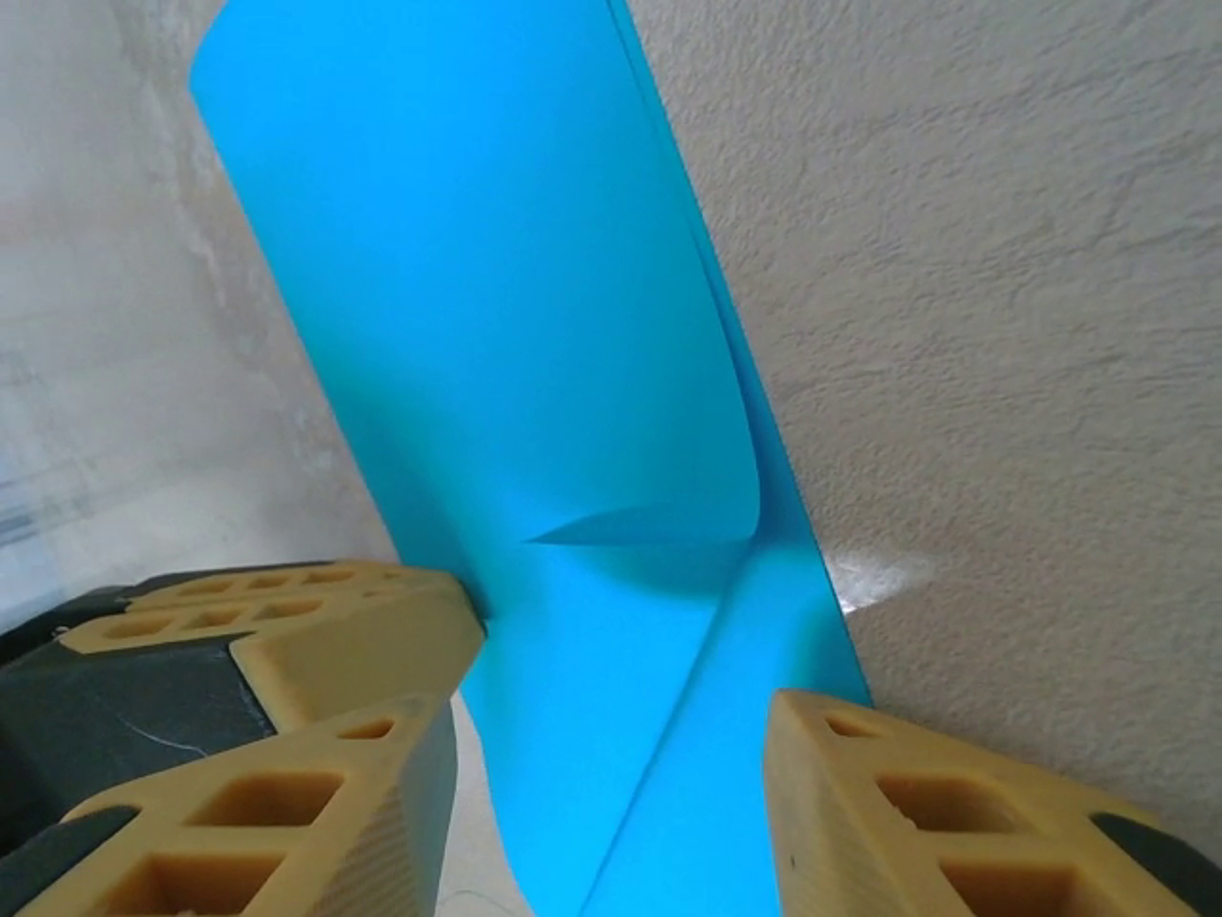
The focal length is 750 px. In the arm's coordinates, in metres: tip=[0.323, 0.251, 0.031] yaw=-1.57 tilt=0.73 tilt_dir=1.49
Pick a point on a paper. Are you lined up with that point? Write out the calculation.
Paper: pixel (518, 344)
Spot straight below the gripper: (701, 653)
Offset right in the picture ≈ -0.034 m
Offset up in the picture ≈ 0.039 m
Picture right, in the arm's axes = (cos(yaw), sin(yaw)) = (cos(-1.57), sin(-1.57)) = (0.001, -1.000)
Picture up, in the arm's axes = (-sin(yaw), cos(yaw)) = (1.000, 0.001)
Move = offset right × picture right + offset up × picture up = -0.034 × (0.001, -1.000) + 0.039 × (1.000, 0.001) = (0.039, 0.034) m
New position = tip + move = (0.323, 0.251) + (0.039, 0.034) = (0.362, 0.285) m
Length of the move = √(0.039² + 0.034²) = 0.052 m
Lined up (within 0.02 m)? 0.052 ≥ 0.02, so no
